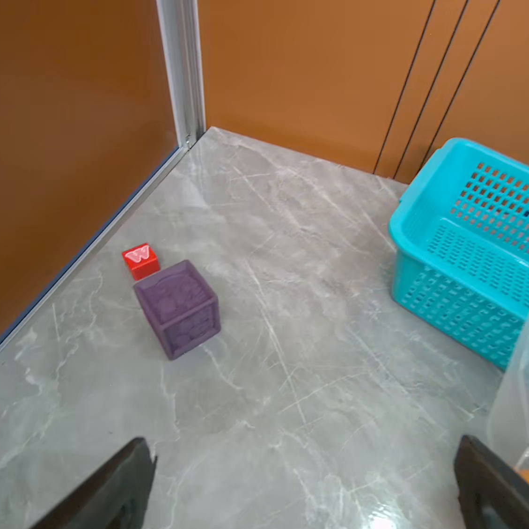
| fingertips → the purple cube | 9in |
